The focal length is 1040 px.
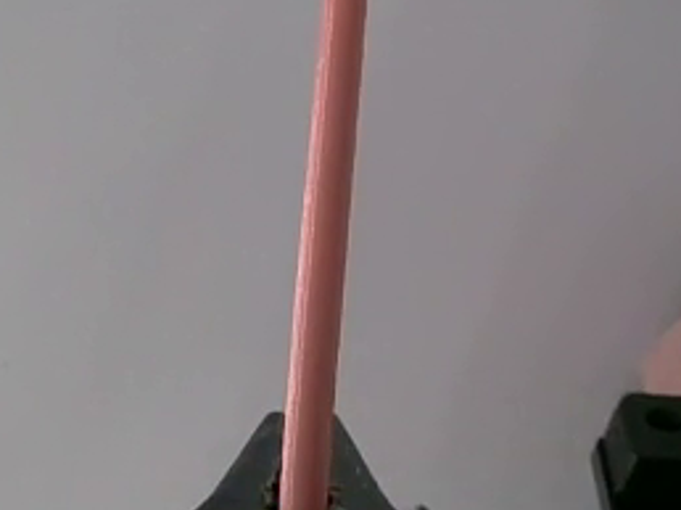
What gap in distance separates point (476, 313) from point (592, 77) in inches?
9.34

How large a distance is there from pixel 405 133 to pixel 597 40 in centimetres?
19.7

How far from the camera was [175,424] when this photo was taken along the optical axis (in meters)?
0.884

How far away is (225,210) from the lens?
0.892m

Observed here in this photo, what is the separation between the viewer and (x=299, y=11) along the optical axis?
90.2 cm

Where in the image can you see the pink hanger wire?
(333, 33)

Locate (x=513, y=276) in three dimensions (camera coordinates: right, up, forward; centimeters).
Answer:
(15.4, -1.9, 92.8)

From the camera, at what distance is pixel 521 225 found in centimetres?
93.0

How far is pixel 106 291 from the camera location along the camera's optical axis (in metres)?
0.877

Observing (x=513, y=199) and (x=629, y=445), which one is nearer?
(x=629, y=445)

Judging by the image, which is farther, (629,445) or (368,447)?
(368,447)

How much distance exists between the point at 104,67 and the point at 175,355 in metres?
0.252

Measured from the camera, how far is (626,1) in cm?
94.4

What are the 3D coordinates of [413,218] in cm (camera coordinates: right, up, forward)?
(6.4, 3.2, 91.6)

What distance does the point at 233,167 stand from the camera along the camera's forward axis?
2.931ft

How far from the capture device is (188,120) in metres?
0.888

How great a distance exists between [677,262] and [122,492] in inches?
21.12
